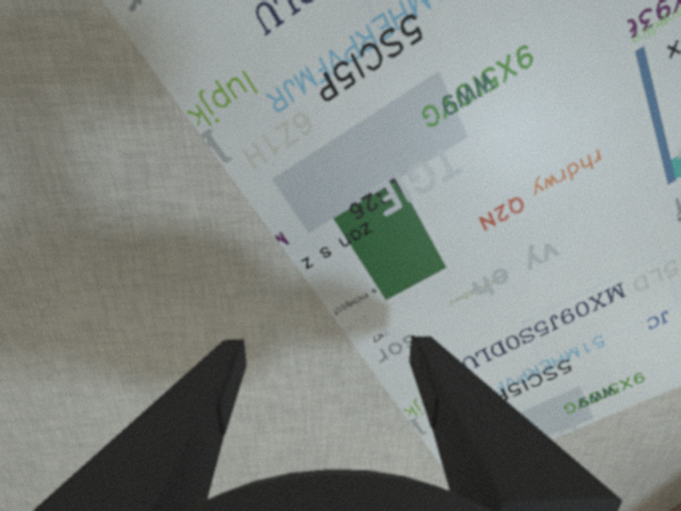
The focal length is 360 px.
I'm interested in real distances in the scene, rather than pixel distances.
The straight-line distance between the point at x=85, y=135 and the point at x=220, y=117 is 49 mm.
The point at x=173, y=226 is at a depth of 144 mm.
Of the point at x=637, y=495 and the point at x=85, y=135, the more distant from the viewpoint is the point at x=637, y=495.
Given the point at x=665, y=479 and the point at x=208, y=32, the farther one from the lens is the point at x=665, y=479.
Looking through the camera, the point at x=198, y=77 is about 124 mm away.
A straight line from the point at x=173, y=226 to the point at x=208, y=32 would be 71 mm long.
Along the camera's viewing axis, the point at x=220, y=117 is 129 mm out.
Going straight from the point at x=637, y=495 to the point at x=665, y=479 covers 18 mm.
